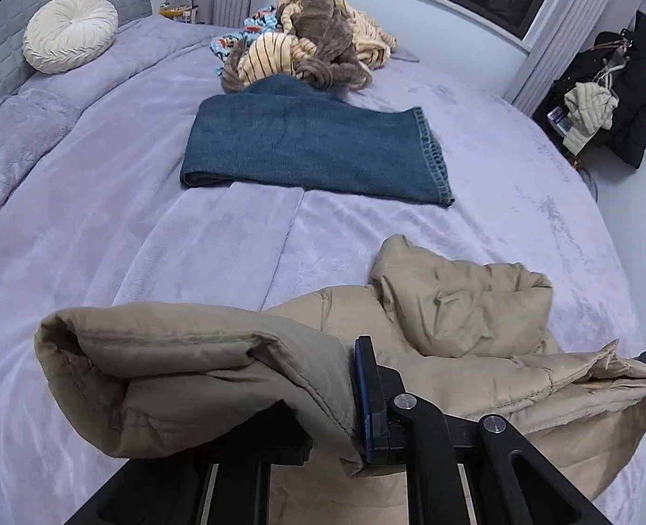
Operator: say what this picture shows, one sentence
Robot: A black gripper is handling a beige puffer jacket over a bed with a lilac cover, with folded denim and a pile of other fabric items further back.
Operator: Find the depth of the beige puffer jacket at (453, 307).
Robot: 293 mm.
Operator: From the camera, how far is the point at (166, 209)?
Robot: 347 mm.
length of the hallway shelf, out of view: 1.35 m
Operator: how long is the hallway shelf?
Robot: 1.35 m
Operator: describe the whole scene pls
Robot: A bed with a soft lilac cover fills most of the view, with a black gripper holding up part of a tan padded jacket in front. Behind it are folded dark blue denim and a heap of striped, brown and patterned fabric, plus a round cream cushion at the upper left. Dark items hang by the wall on the right, near a grey curtain and a window.
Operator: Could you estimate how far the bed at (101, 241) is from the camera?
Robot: 292 mm.
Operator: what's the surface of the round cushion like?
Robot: It has pleats that radiate out from its center.
